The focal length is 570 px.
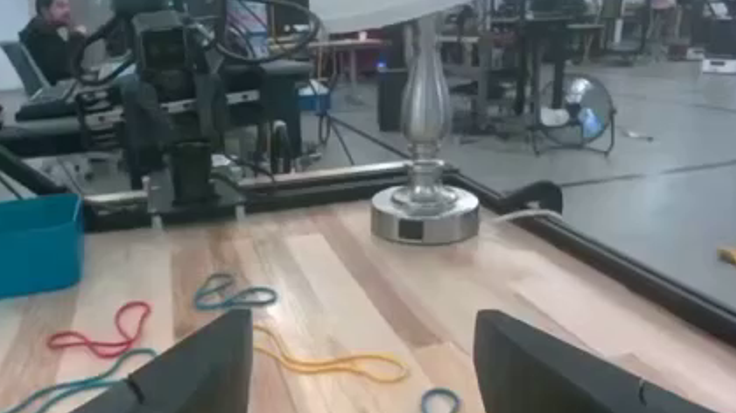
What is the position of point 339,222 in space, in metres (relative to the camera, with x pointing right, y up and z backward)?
(-0.037, -0.020, -0.716)

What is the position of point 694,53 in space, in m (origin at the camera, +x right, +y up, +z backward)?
(2.617, 1.228, -4.910)

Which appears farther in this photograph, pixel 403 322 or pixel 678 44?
pixel 678 44

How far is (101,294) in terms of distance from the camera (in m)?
0.53

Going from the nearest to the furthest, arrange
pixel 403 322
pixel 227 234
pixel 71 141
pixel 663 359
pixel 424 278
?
pixel 663 359 → pixel 403 322 → pixel 424 278 → pixel 227 234 → pixel 71 141

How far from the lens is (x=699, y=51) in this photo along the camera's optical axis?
489.5 cm

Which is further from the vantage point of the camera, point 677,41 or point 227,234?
point 677,41

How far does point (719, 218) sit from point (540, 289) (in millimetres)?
3081

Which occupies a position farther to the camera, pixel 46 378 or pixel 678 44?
pixel 678 44

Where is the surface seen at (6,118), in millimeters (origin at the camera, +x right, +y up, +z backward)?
(-747, 183, -1111)

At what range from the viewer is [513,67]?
4.66 meters

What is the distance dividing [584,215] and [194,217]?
9.450 feet

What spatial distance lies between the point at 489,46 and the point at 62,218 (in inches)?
174.87

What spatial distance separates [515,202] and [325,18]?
318mm

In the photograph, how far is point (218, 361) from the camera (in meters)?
0.08

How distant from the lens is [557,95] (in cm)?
462.8

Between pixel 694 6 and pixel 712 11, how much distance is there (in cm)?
13.6

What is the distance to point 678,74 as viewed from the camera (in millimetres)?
5021

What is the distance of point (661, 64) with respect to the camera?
16.521 ft

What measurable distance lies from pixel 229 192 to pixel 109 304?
27.9 cm

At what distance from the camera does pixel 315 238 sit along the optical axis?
664 millimetres

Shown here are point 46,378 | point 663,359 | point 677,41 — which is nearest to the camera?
point 46,378

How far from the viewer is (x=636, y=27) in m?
4.86
